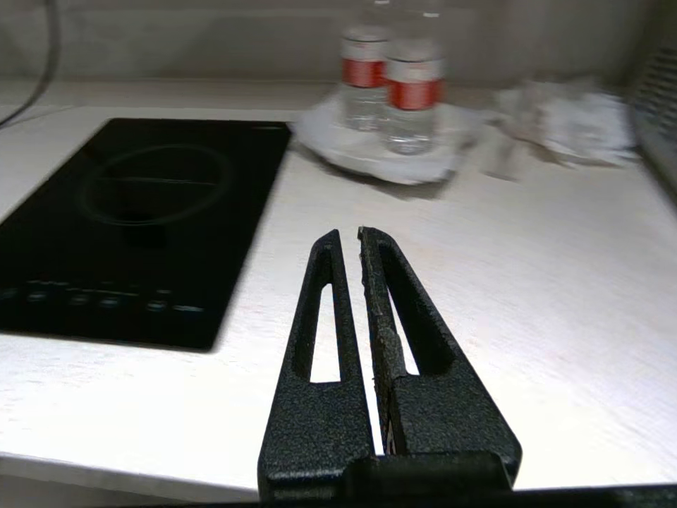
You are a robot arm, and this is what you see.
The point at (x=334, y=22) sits 25.7in from the camera.
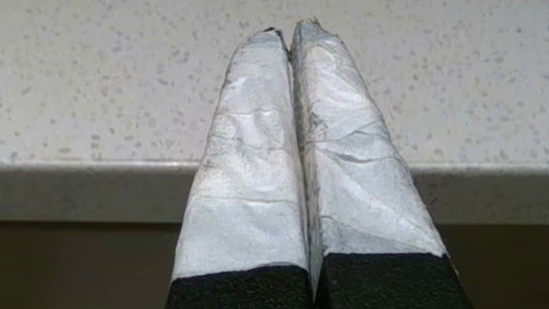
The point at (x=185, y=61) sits 11.6in from the camera.
